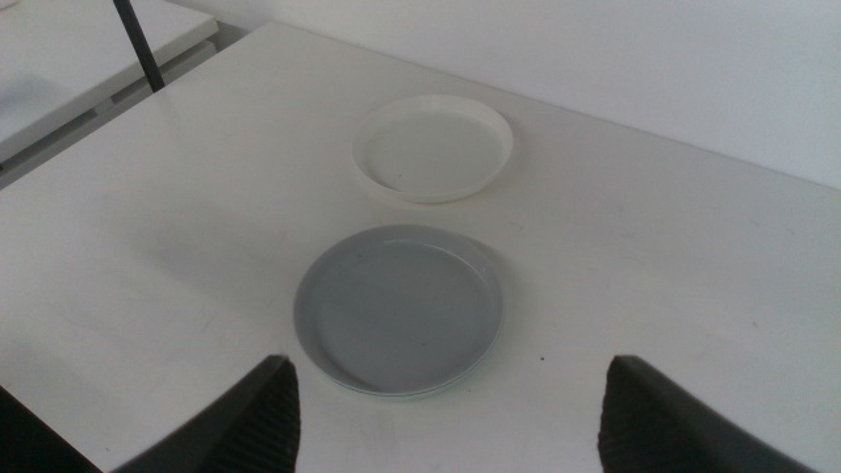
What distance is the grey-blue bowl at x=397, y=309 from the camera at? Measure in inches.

21.1 in

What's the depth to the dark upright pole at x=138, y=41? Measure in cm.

75.8 cm

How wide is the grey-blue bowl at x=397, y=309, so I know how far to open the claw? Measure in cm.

18.5 cm

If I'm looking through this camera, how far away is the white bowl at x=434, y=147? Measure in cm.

67.8 cm

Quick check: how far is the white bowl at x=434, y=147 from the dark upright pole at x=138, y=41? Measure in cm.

40.9 cm

